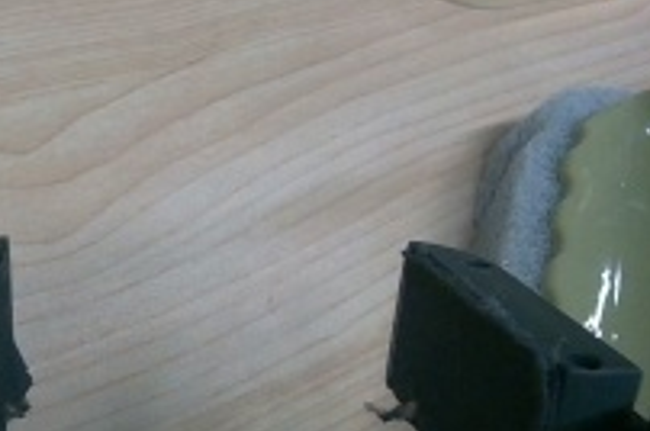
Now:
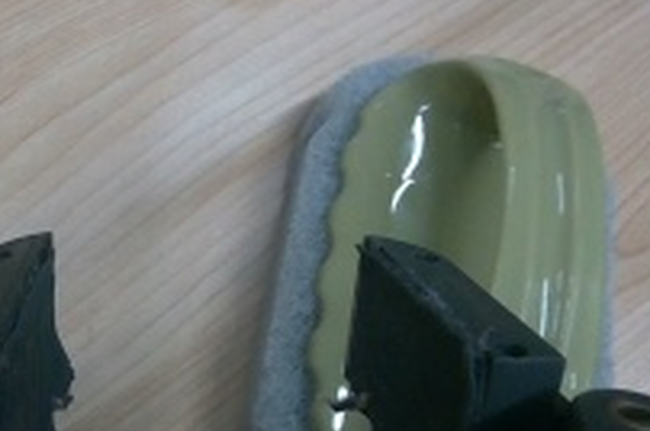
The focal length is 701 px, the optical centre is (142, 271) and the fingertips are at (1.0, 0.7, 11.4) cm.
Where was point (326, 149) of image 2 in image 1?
[545, 155]
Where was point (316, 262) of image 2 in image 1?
[541, 259]
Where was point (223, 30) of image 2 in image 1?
[412, 46]
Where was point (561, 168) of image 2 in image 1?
out of view
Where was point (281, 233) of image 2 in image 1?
[485, 234]
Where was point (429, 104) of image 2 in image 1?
out of view
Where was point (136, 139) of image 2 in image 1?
[325, 125]
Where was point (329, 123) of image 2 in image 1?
[546, 133]
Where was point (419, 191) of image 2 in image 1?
out of view
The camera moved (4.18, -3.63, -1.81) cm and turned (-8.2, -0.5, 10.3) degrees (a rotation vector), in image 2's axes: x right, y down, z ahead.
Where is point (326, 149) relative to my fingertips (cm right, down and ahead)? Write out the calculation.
In image 1: (545, 155)
Lens distortion: small
Without the rotation = (545, 155) rotated by (8.2, 0.5, -10.3) degrees = (533, -27)
Parallax in x = 533 - 326 = 207 px
Pixels from centre = 533 - 142 = 391 px
Depth = (focal length * move right - pixels from centre * move ahead) / parallax = (701 * 4.18 - 391 * (-1.81)) / 207 = (2930.18 - (-707.71)) / 207 = 3637.89 / 207 = 17.6 cm
Right of the camera = (x - centre x) * depth / focal length = (326 - 142) * 17.6 / 701 = 4.6 cm
Down from the camera = (y - centre y) * depth / focal length = (149 - 271) * 17.6 / 701 = -3.1 cm
Offset = (right, down, depth) - fingertips = (4.6, -3.1, 17.6) - (1.0, 0.7, 11.4) = (3.6, -3.8, 6.2) cm
Between the fingers? no
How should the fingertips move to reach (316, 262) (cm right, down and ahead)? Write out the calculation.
In image 1: (541, 259)
Lens distortion: small
Without the rotation = (541, 259) rotated by (8.2, 0.5, -10.3) degrees = (539, 84)
Parallax in x = 539 - 316 = 223 px
Pixels from centre = 539 - 142 = 397 px
Depth = (focal length * move right - pixels from centre * move ahead) / parallax = (701 * 4.18 - 397 * (-1.81)) / 223 = (2930.18 - (-718.57)) / 223 = 3648.75 / 223 = 16.4 cm
Right of the camera = (x - centre x) * depth / focal length = (316 - 142) * 16.4 / 701 = 4.1 cm
Down from the camera = (y - centre y) * depth / focal length = (262 - 271) * 16.4 / 701 = -0.2 cm
Offset = (right, down, depth) - fingertips = (4.1, -0.2, 16.4) - (1.0, 0.7, 11.4) = (3.1, -0.9, 5.0) cm
Between the fingers? no
